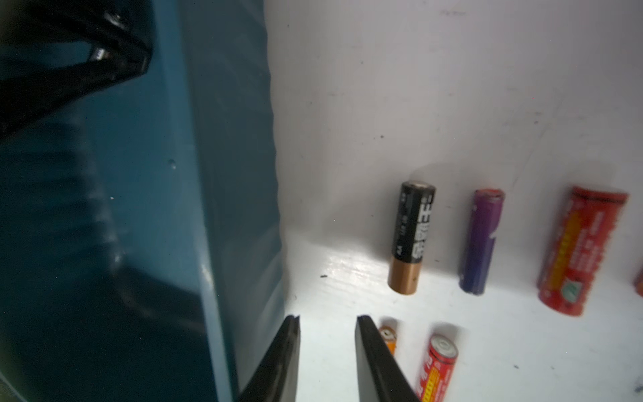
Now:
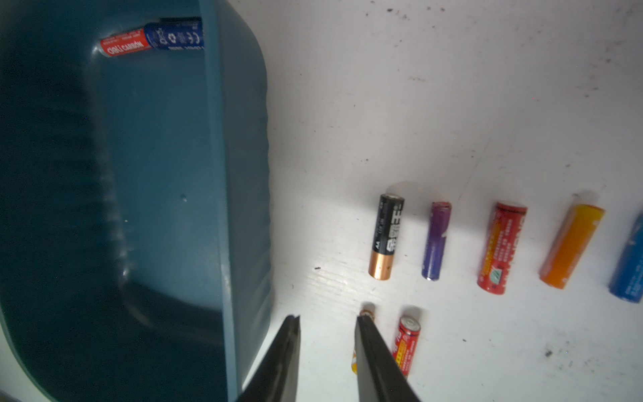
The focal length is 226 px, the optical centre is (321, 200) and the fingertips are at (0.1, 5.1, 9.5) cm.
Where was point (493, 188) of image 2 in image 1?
[568, 166]
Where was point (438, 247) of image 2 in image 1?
[484, 251]
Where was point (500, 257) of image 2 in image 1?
[579, 266]
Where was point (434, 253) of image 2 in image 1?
[478, 260]
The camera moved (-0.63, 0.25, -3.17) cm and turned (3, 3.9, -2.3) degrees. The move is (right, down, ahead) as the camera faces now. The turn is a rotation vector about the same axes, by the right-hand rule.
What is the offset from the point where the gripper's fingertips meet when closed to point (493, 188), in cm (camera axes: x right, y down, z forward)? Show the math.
In image 1: (568, 166)
Lens distortion: small
Corrected for the turn = (568, 166) rotated by (-3, -3.9, 2.3) degrees = (536, 189)
Shift in x = 536 - 493 = 43 px
Pixels from centre = 536 - 321 = 215 px
Depth = (focal length * move right - pixels from centre * move ahead) / shift = (226 * (-0.63) - 215 * (-3.17)) / 43 = (-142.38 - (-681.55)) / 43 = 539.17 / 43 = 12.5 cm
Right of the camera = (x - centre x) * depth / focal length = (493 - 321) * 12.5 / 226 = 9.5 cm
Down from the camera = (y - centre y) * depth / focal length = (188 - 200) * 12.5 / 226 = -0.7 cm
Offset = (right, down, depth) - fingertips = (9.5, -0.7, 12.5) - (0.1, 5.1, 9.5) = (9.4, -5.8, 3.0) cm
Between the fingers? no
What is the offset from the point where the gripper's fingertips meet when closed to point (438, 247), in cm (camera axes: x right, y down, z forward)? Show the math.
In image 1: (484, 251)
Lens distortion: small
Corrected for the turn = (484, 251) rotated by (-3, -3.9, 2.3) degrees = (461, 267)
Shift in x = 461 - 438 = 23 px
Pixels from centre = 461 - 321 = 140 px
Depth = (focal length * move right - pixels from centre * move ahead) / shift = (226 * (-0.63) - 140 * (-3.17)) / 23 = (-142.38 - (-443.8)) / 23 = 301.42 / 23 = 13.1 cm
Right of the camera: about 6.8 cm
Down from the camera: about 2.5 cm
Offset = (right, down, depth) - fingertips = (6.8, 2.5, 13.1) - (0.1, 5.1, 9.5) = (6.7, -2.6, 3.6) cm
Between the fingers? no
